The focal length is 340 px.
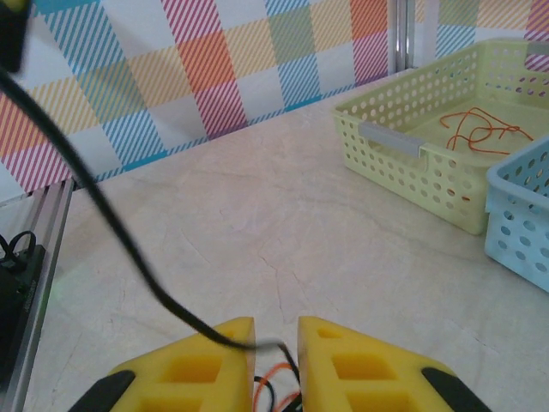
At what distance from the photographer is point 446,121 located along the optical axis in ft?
1.579

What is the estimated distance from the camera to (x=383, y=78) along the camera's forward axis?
692 mm

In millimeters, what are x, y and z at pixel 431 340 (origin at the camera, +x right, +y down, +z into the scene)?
(116, 96, 240)

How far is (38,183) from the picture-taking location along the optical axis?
23.91 inches

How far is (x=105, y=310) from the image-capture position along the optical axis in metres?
0.333

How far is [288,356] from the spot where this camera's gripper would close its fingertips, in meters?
0.167

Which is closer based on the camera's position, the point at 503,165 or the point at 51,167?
the point at 503,165

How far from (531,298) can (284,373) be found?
7.56 inches

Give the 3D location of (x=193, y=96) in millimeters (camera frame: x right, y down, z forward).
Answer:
(-144, -207, 630)

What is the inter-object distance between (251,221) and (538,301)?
10.75 inches

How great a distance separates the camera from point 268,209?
41.2 cm

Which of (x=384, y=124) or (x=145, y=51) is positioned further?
(x=145, y=51)

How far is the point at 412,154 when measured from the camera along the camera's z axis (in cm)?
30.6

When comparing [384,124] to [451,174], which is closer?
[451,174]

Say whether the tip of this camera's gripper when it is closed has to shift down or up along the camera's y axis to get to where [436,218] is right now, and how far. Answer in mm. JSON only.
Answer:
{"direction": "up", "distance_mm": 24}

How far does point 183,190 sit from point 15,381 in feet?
0.936

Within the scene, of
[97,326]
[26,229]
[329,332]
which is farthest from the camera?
[26,229]

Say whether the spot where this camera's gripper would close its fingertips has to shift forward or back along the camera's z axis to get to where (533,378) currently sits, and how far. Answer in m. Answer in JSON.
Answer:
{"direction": "forward", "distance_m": 0.115}

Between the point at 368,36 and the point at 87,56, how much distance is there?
540 mm

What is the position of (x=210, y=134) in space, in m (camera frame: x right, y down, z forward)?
(-0.121, -0.147, 0.680)

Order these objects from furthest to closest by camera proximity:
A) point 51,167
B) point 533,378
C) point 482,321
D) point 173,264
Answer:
point 51,167 → point 173,264 → point 482,321 → point 533,378

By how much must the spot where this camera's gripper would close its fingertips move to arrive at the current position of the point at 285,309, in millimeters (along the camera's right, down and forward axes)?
(11, 53, 197)

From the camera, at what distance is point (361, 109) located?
16.80 inches

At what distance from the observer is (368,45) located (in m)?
0.716

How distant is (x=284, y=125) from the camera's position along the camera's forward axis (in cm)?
60.4

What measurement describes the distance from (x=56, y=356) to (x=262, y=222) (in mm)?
236

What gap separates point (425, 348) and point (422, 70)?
36.7cm
